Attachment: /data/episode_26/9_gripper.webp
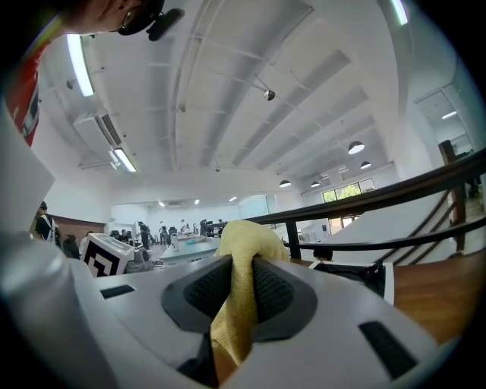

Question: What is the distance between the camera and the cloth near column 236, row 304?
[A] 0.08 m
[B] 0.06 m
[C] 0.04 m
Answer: A

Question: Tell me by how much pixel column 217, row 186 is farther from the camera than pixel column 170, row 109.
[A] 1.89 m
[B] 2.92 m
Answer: B

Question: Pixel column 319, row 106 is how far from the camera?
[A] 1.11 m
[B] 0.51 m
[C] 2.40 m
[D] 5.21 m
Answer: C

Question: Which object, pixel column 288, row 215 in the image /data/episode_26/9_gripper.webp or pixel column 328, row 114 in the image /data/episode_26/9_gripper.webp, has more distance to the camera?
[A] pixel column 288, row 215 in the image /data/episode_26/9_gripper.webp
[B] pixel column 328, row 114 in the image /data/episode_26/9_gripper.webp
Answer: B

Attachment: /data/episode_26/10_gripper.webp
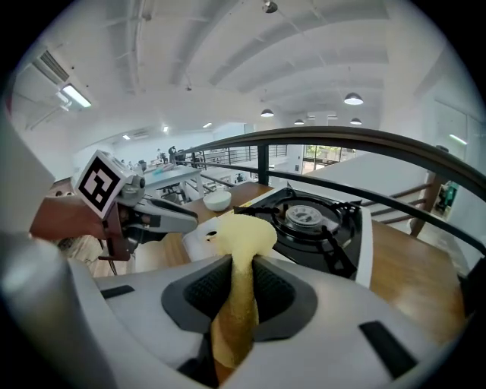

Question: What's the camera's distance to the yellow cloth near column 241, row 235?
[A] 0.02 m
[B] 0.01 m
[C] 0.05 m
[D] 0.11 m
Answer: D

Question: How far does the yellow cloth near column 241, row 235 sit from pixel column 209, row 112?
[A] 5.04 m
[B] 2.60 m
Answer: A

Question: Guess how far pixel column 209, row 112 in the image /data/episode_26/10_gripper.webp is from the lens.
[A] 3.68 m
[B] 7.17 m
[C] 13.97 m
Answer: A

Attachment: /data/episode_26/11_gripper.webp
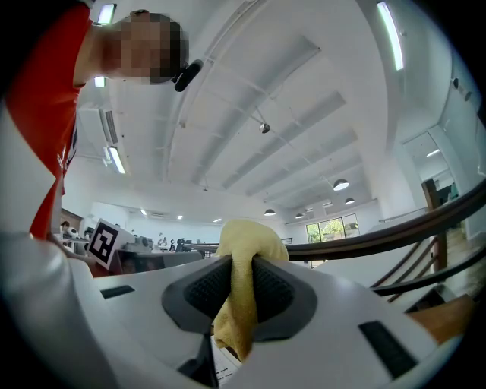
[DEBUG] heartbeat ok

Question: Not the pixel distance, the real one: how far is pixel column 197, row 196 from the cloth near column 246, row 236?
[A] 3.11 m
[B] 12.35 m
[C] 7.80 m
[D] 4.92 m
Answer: D

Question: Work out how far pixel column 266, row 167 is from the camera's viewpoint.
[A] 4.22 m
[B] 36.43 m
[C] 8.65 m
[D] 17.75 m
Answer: A

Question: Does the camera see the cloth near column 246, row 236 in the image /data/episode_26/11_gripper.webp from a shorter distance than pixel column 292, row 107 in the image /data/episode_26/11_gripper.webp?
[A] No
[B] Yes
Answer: B

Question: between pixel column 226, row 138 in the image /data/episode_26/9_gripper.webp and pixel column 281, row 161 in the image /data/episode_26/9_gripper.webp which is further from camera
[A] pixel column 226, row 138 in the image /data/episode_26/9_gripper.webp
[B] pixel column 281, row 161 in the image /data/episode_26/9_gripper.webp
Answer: B

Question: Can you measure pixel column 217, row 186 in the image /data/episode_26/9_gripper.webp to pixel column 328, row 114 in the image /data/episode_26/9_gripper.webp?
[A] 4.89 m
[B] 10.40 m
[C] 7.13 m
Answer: A

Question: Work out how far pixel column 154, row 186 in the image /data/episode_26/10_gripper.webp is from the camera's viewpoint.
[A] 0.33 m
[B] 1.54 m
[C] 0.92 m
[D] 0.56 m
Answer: C

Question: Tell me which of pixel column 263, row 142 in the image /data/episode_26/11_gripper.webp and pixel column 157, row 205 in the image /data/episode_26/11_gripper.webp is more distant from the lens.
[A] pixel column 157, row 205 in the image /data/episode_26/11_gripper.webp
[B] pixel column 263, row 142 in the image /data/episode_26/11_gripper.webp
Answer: A

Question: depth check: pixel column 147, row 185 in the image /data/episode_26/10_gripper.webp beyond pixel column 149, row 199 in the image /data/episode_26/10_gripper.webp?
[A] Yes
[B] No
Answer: A

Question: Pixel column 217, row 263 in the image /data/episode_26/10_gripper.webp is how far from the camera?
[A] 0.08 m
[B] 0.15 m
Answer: A

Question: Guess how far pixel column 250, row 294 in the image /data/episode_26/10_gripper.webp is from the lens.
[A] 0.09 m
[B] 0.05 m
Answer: A

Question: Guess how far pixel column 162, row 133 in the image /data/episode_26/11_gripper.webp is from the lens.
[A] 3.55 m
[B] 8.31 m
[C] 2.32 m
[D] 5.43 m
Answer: C

